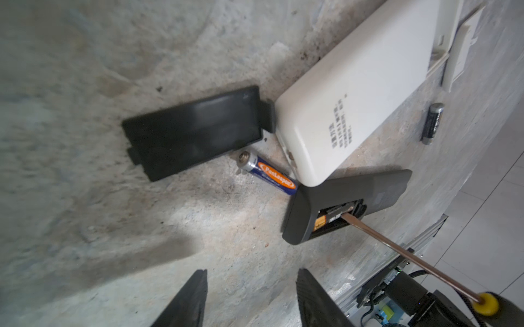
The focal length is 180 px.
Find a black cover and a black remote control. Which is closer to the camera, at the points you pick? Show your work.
Black cover: at (192, 133), depth ≈ 7.3 cm
Black remote control: at (348, 198), depth ≈ 13.9 cm
Compare the depths: 7.3 < 13.9
Closer: black cover
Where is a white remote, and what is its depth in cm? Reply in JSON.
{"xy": [354, 93], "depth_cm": 8.7}
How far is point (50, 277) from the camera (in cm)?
7.2
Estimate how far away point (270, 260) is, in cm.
14.8
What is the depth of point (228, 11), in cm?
6.4
